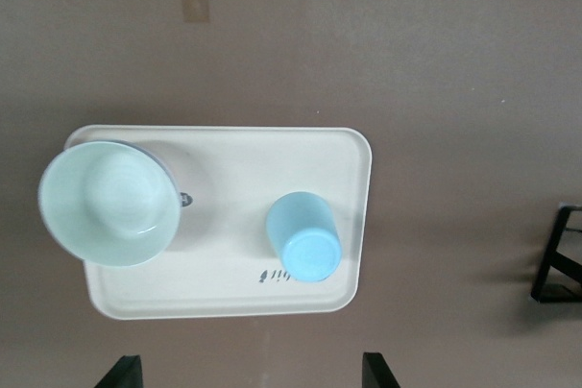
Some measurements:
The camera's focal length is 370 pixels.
Q: Check whether the end effector's approach axis comes within 3 cm of the light blue cup at [301, 230]. True or false?
A: False
Q: How far in front of the end effector tip, along its axis, is the light blue cup at [301, 230]?
A: 17.3 cm forward.
